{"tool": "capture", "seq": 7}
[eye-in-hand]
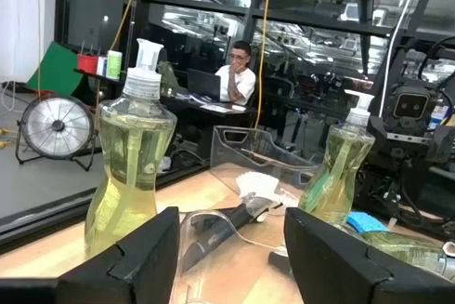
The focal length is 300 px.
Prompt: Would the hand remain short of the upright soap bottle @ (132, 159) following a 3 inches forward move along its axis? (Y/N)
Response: Y

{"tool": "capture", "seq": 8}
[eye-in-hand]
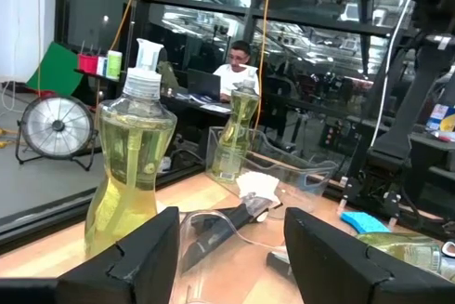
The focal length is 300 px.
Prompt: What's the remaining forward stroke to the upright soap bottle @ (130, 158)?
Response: approximately 5.2 inches

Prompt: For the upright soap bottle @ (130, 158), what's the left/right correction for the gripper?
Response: 2.8 inches to the left

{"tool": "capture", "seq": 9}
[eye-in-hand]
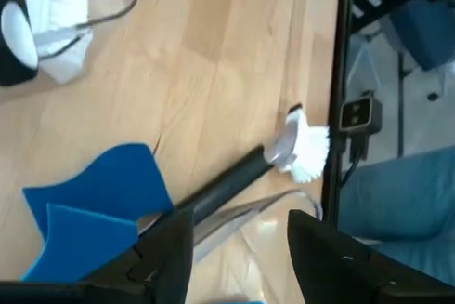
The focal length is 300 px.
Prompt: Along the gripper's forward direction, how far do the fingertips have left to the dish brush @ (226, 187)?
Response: approximately 6.7 inches

